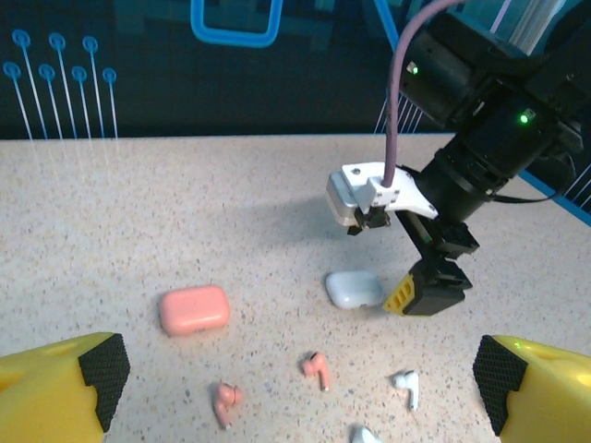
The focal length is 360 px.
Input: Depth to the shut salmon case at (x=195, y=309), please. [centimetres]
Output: ~31.8 centimetres.
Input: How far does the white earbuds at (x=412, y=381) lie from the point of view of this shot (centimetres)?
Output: ~31.6 centimetres.
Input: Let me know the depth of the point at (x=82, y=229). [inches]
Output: ~15.2 inches.
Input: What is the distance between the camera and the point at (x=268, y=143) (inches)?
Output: ~24.3 inches.
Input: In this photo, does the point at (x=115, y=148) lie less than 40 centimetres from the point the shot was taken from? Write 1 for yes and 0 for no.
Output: 0
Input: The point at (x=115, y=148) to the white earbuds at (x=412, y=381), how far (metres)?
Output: ~0.482 metres.
